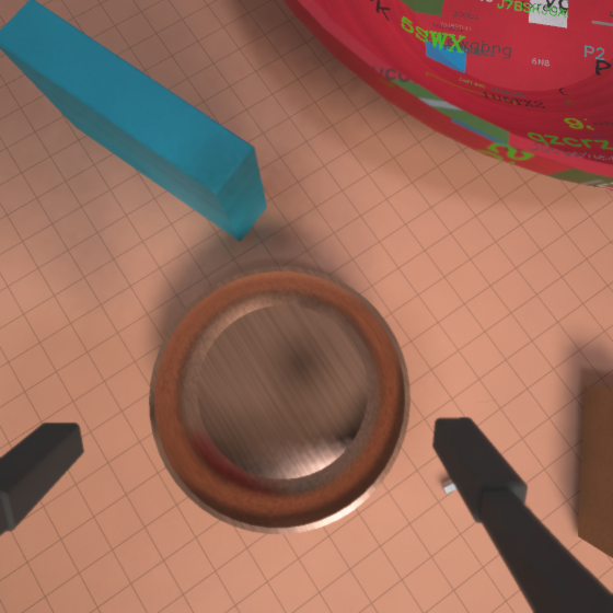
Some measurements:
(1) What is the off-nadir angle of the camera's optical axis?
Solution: 9 degrees
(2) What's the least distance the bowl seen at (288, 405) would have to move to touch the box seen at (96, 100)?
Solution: 19 mm
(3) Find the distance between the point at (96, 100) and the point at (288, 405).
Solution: 113 mm
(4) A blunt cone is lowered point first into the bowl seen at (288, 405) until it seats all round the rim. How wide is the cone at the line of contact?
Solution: 78 mm
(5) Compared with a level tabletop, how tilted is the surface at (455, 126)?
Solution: 71 degrees
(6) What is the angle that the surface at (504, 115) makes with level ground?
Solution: 32 degrees
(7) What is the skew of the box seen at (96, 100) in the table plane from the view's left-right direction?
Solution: 35 degrees
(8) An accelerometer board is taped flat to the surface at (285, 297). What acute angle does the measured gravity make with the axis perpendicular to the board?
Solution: 43 degrees
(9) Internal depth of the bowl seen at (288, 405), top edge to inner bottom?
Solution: 17 mm
